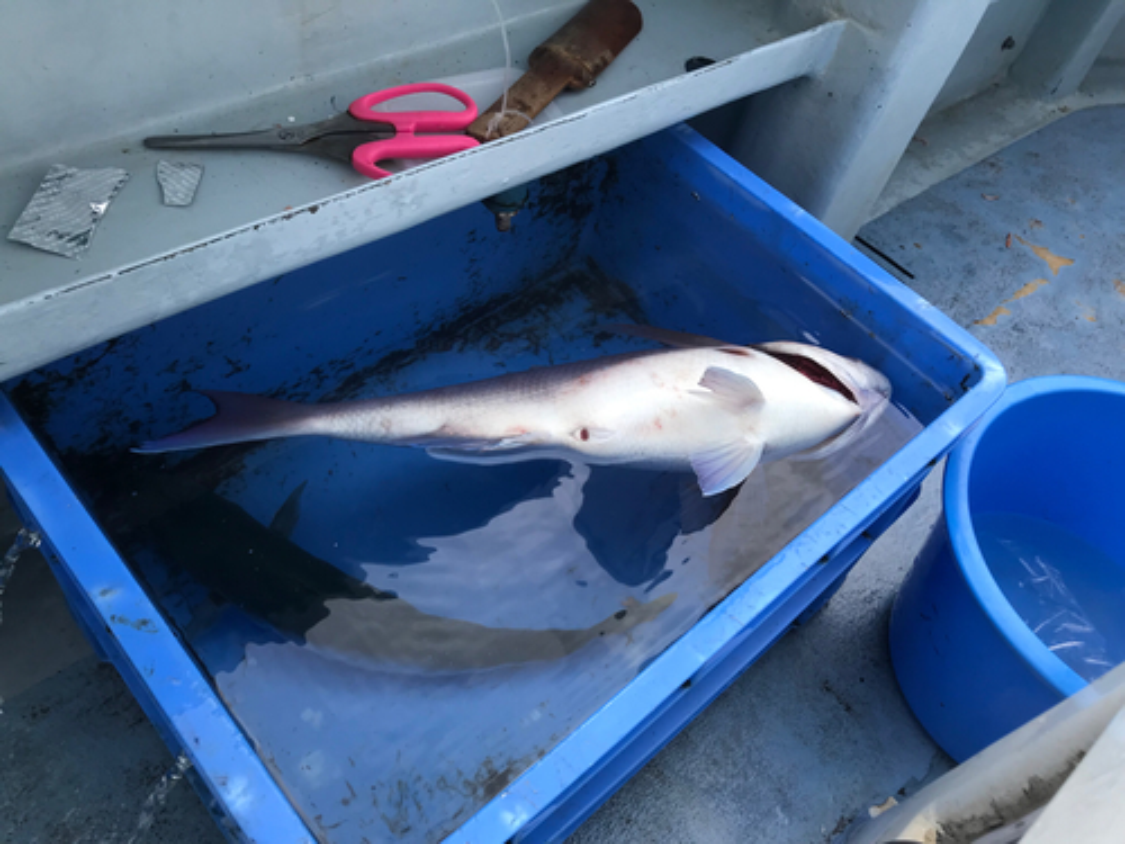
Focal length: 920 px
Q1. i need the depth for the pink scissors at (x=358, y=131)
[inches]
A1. About 20.8 in.

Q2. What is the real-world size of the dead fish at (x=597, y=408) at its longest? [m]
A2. About 0.477 m.

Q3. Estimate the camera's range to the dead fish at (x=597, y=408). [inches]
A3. About 23.0 in.

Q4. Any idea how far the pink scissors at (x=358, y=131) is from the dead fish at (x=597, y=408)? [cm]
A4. About 21.7 cm.

